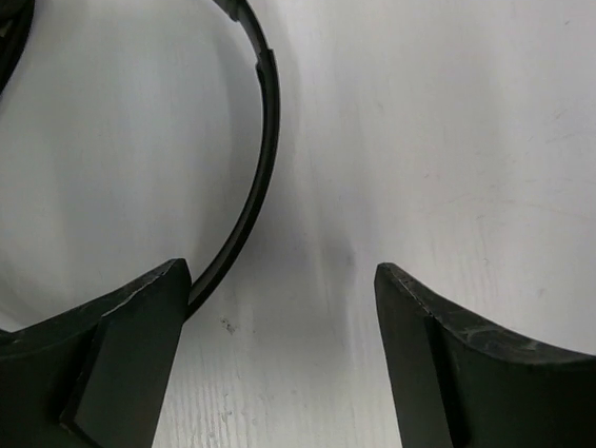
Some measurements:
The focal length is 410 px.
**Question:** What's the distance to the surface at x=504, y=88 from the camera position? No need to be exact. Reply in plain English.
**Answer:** It's roughly 168 millimeters from the lens.

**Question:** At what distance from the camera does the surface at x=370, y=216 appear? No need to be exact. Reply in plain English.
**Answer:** 167 millimeters.

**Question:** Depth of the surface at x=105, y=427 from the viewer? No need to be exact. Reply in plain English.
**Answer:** Maybe 88 millimeters.

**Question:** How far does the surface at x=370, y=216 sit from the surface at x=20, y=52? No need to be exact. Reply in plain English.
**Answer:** roughly 157 millimeters

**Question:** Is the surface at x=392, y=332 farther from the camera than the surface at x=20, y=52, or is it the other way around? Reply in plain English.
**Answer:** The surface at x=20, y=52, by depth.

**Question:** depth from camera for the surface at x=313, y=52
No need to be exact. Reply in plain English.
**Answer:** 167 millimeters or so.

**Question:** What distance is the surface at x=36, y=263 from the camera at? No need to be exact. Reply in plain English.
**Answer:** That's 165 millimeters.

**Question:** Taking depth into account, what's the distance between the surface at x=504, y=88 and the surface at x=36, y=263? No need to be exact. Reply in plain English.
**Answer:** I get 203 millimeters.

